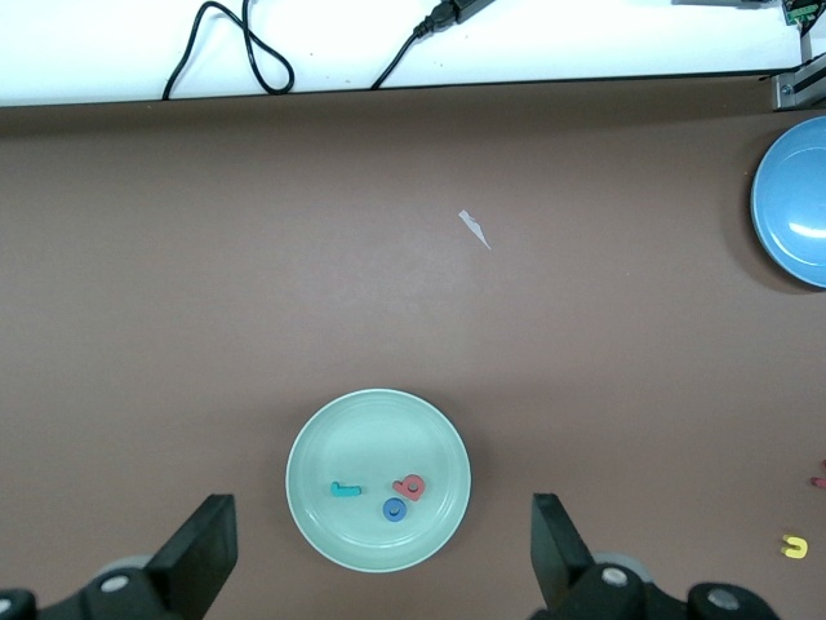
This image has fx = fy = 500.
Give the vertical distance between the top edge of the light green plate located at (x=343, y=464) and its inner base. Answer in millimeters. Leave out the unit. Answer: 18
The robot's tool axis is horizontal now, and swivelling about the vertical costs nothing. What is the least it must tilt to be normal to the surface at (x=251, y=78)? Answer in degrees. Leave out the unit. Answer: 90
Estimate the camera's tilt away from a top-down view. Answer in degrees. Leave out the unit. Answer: 2
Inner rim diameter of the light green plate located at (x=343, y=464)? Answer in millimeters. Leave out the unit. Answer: 184
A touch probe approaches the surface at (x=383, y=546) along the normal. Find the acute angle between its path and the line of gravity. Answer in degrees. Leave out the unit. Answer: 21
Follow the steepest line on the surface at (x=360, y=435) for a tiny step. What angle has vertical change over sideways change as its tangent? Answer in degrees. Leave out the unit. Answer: 2
